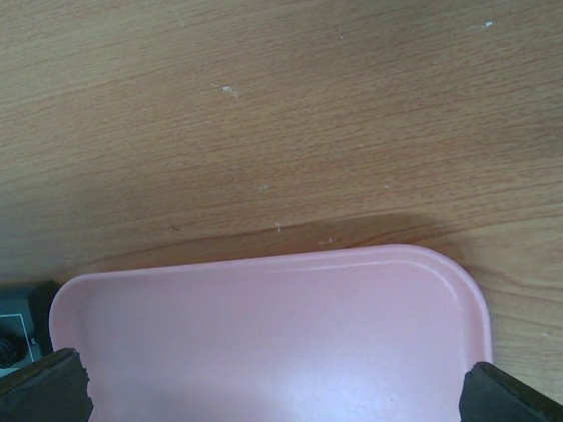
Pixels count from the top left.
What's the approach-axis offset to the pink tray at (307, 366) from the fingertips, in m? Tell me briefly.
Answer: About 0.07 m along the axis.
left or right for the pink tray
Tell me briefly.
Answer: Should be right.
